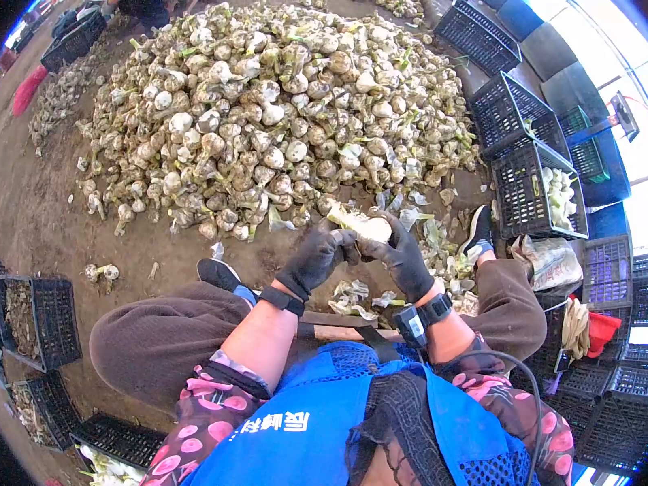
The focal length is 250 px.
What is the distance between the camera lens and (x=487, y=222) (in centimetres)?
75.2

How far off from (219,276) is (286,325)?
1.103 ft

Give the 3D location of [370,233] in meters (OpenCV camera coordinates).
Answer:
(0.070, -0.015, 0.374)

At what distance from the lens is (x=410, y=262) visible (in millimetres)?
352

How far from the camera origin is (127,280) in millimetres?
561

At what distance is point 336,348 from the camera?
34.9 cm

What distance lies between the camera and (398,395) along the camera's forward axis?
0.535 feet

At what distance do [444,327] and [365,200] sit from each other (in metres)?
0.459

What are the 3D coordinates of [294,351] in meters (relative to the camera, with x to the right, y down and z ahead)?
(-0.046, 0.171, 0.364)

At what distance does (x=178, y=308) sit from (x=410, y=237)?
37.8cm

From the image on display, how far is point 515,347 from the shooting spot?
0.360 m

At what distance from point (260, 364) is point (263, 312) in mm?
72

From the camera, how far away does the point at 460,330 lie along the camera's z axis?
0.329 metres

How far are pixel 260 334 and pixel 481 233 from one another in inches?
30.62

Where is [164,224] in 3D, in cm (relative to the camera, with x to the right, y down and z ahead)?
(-46.4, -5.4, 61.6)

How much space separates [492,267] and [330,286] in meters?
0.469

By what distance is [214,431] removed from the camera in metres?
0.172

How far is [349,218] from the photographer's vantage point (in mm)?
383
